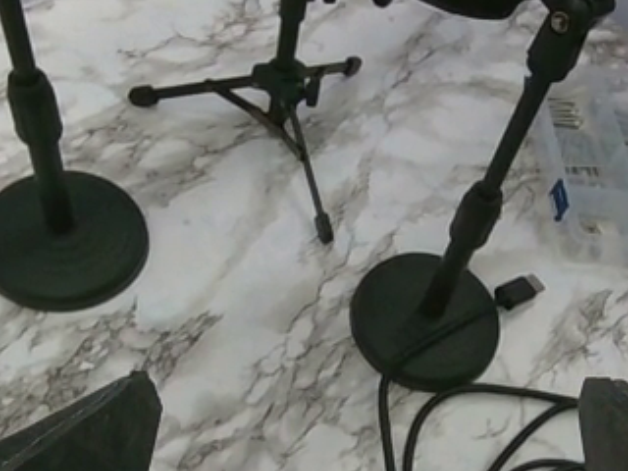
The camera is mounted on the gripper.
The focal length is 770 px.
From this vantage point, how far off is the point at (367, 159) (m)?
0.639 m
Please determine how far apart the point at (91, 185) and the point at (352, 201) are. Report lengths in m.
0.191 m
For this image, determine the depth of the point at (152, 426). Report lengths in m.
0.149 m
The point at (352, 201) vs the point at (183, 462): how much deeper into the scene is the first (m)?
0.140 m
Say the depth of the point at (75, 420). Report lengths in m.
0.118 m
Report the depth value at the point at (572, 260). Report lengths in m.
0.609 m
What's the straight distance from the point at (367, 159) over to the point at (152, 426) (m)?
0.506 m
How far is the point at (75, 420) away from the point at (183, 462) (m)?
0.372 m
